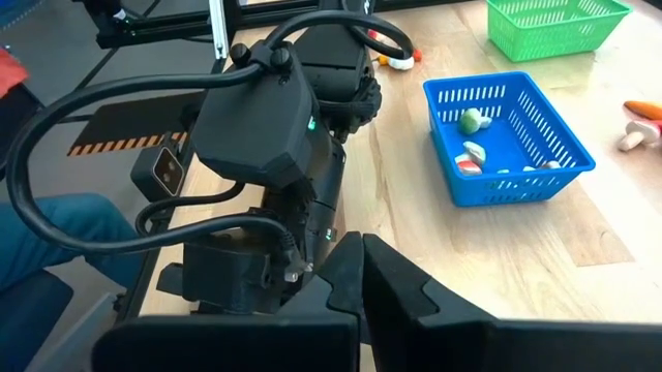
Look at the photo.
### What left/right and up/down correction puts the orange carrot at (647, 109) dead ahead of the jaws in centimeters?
right 34 cm / up 1 cm

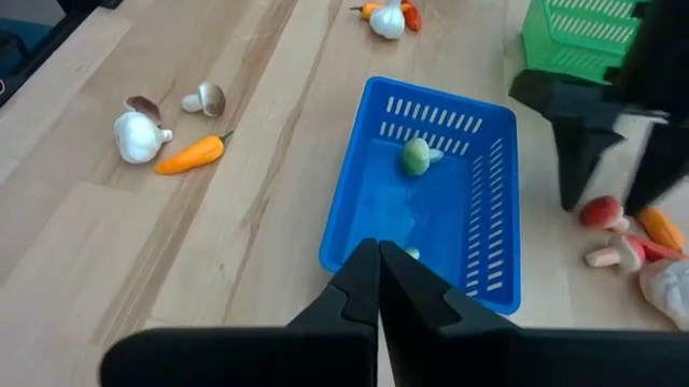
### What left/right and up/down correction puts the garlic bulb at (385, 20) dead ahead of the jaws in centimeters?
right 3 cm / up 10 cm

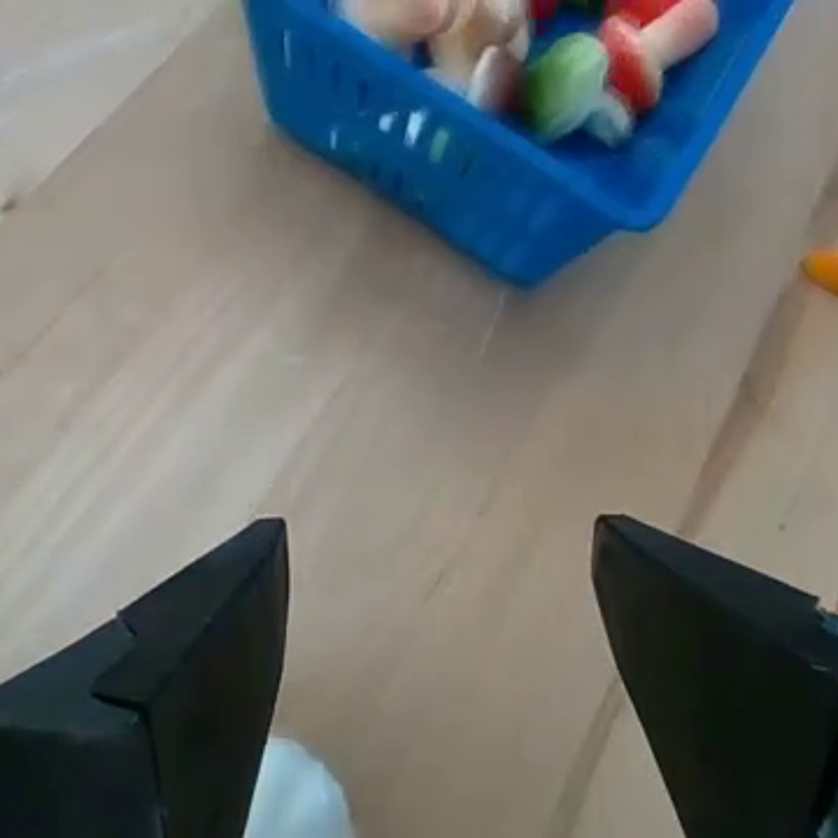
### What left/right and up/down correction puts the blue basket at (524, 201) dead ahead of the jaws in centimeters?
right 2 cm / up 5 cm

